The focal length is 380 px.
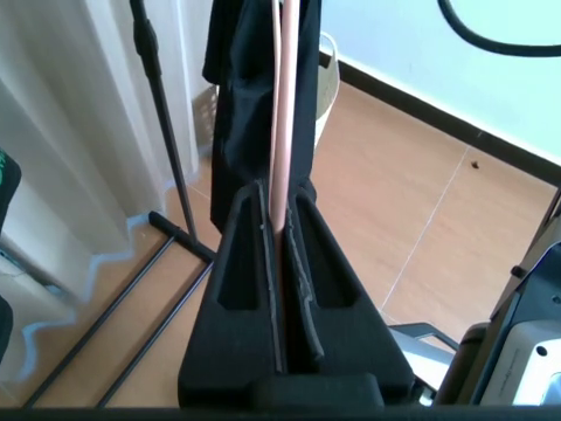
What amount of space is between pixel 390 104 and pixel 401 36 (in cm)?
28.8

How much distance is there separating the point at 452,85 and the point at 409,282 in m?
0.798

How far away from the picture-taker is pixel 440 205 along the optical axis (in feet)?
4.860

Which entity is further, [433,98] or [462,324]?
[433,98]

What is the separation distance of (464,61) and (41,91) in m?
1.403

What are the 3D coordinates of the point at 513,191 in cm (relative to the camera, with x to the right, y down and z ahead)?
(88.5, -7.4, 152.9)

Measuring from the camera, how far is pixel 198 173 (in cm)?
140.7

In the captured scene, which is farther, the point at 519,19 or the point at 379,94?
the point at 379,94

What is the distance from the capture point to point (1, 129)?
1.964 feet

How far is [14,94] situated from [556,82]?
1538 mm

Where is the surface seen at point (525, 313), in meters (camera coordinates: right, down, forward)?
(0.211, 0.090, 0.347)

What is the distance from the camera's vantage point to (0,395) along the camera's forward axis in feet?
3.305

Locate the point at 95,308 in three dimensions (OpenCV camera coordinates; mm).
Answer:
(-591, 311, 1147)

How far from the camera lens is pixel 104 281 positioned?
1.192m

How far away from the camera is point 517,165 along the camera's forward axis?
157.4 cm

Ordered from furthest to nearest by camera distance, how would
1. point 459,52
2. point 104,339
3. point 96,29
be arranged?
point 459,52, point 104,339, point 96,29

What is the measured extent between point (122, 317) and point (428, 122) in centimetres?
142.8

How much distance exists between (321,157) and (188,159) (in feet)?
1.803

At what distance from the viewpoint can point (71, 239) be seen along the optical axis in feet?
3.333

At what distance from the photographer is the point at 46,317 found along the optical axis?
1029 mm

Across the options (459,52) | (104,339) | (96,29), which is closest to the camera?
(96,29)

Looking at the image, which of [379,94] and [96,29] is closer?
[96,29]

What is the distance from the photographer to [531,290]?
14.10 inches
